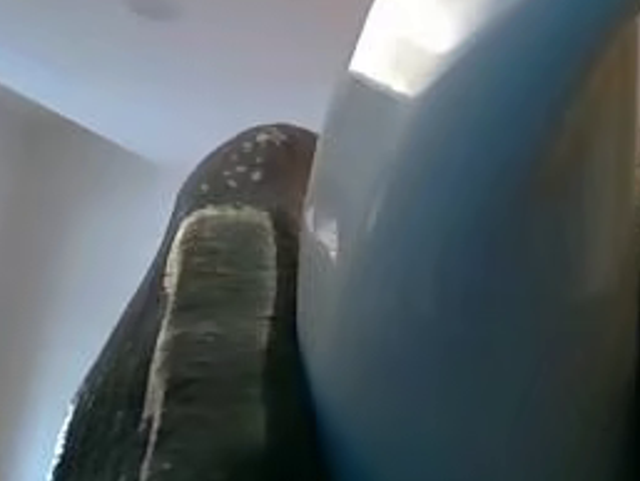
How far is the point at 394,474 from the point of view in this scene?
60 mm

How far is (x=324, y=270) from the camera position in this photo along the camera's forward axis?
6.1 centimetres

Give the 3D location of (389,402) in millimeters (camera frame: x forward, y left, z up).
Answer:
(59, -4, -9)

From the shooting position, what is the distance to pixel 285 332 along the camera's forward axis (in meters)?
0.063

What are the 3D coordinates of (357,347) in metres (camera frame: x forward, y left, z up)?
(0.059, -0.002, -0.006)

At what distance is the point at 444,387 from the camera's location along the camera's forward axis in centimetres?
5.8

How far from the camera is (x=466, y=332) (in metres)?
0.057

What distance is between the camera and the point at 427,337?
0.058 meters

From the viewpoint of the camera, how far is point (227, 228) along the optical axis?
0.070 m

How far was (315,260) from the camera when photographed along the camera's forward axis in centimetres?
6.2

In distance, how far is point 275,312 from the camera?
64mm

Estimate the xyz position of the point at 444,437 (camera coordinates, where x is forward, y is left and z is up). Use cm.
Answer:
(5.9, -0.7, -1.1)
